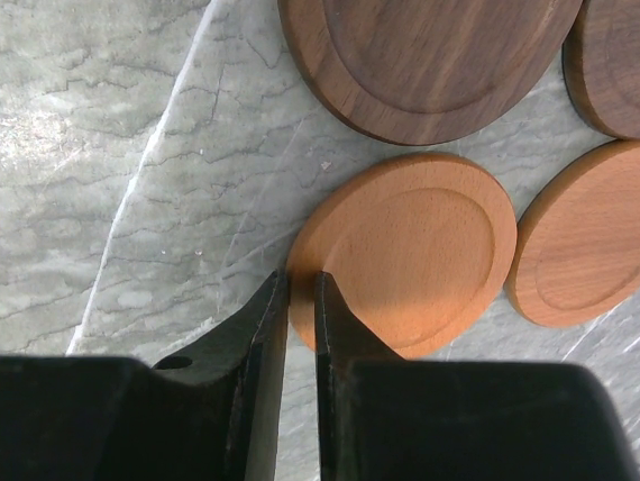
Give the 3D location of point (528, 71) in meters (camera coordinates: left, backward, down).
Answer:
(-0.063, -0.132, -0.051)

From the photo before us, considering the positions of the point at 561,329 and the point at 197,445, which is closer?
the point at 197,445

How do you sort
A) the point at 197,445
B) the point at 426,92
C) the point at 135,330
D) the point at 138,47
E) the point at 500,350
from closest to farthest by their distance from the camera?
the point at 197,445 → the point at 138,47 → the point at 426,92 → the point at 135,330 → the point at 500,350

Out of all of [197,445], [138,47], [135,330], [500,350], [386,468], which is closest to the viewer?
[386,468]

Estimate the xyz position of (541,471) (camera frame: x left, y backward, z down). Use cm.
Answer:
(-1.5, -2.9, 1.5)

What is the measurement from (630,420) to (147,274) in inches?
13.21

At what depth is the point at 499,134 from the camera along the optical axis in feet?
0.490

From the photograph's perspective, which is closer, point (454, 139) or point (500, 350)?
point (454, 139)

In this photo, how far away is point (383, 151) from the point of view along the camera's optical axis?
0.139 metres

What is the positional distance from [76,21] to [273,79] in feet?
0.157

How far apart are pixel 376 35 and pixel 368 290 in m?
0.084

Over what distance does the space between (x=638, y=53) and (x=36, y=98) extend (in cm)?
17.8

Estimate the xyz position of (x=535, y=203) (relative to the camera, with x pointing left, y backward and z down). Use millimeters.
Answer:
(-82, -168, -14)

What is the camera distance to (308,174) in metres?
0.136

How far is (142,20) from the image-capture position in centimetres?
10.2

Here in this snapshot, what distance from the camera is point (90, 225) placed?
0.123 meters

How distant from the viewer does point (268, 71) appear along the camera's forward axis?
116 millimetres

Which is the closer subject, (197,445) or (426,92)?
(197,445)

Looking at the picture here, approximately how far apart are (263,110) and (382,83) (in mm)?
34

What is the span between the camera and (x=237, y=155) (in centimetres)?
12.6

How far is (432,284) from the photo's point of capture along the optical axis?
167 millimetres

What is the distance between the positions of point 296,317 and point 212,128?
0.071 m

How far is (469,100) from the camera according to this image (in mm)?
131
